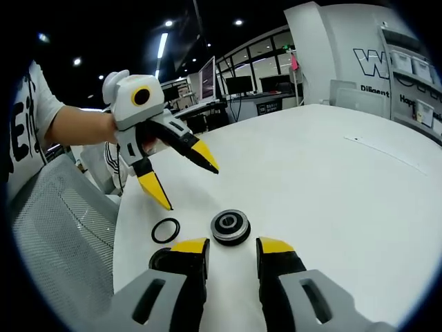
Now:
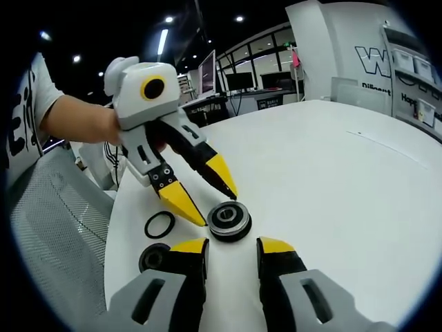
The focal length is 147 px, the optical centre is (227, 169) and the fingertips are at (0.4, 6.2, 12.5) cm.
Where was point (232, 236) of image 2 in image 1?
[233, 241]
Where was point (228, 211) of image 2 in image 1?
[229, 218]
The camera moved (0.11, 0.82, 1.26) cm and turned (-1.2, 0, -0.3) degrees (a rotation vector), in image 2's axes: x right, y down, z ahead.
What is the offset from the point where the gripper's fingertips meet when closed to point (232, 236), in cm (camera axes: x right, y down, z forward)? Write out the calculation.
In image 1: (233, 241)
Lens distortion: small
Corrected for the turn = (233, 241) rotated by (1.2, 0, 0.3) degrees = (233, 237)
Disparity in x = 233 − 232 = 1 px, too small to triangulate
Depth by eye ≈ 12.6 cm
Right of the camera ≈ 0.5 cm
Down from the camera ≈ 6.1 cm
From the fingertips = (right, down, depth) − fingertips = (0.5, 6.1, 12.6) − (0.4, 6.2, 12.5) = (0.1, -0.1, 0.1) cm
Would closing now pinch that exact spot? yes
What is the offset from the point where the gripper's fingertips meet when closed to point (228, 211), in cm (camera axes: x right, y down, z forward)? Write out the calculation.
In image 1: (229, 218)
Lens distortion: small
Corrected for the turn = (229, 218) rotated by (1.2, 0, 0.3) degrees = (229, 215)
Disparity in y = 215 − 211 = 4 px, too small to triangulate
Depth by eye ≈ 14.2 cm
Right of the camera = (x − centre x) × depth ÷ focal length = (228 − 227) × 14.2 ÷ 147 = 0.1 cm
Down from the camera = (y − centre y) × depth ÷ focal length = (211 − 169) × 14.2 ÷ 147 = 4.1 cm
From the fingertips = (right, down, depth) − fingertips = (0.1, 4.1, 14.2) − (0.4, 6.2, 12.5) = (-0.3, -2.1, 1.7) cm
Would closing now pinch that exact spot? no
